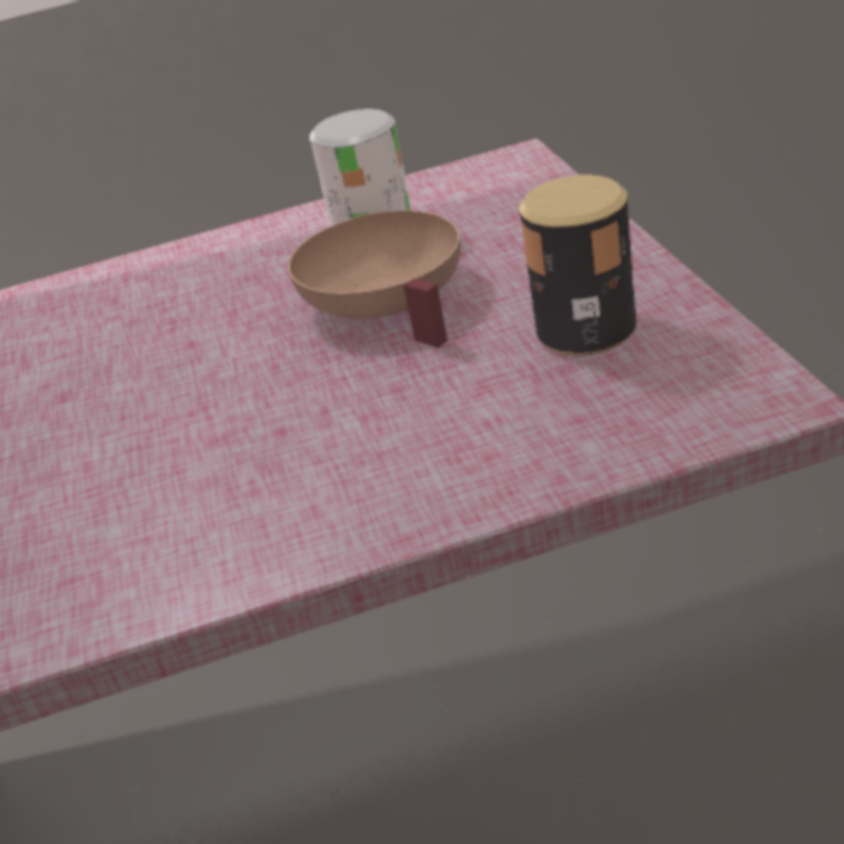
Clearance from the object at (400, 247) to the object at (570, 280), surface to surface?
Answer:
7.8 cm.
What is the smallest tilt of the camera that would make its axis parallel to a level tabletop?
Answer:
34°.
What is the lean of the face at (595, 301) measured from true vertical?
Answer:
0°.
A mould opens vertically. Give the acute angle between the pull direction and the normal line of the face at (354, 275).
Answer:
27°.
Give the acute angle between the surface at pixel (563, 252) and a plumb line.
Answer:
0°.
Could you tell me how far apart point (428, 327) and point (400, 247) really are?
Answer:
14.6 cm.
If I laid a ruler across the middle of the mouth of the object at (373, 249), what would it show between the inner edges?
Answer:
13.8 cm.
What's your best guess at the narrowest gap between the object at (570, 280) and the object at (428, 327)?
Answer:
6.8 cm.
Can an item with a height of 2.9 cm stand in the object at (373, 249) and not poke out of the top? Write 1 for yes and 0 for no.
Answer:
1
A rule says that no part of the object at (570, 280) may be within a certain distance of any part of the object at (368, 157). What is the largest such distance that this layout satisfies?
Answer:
19.9 cm.
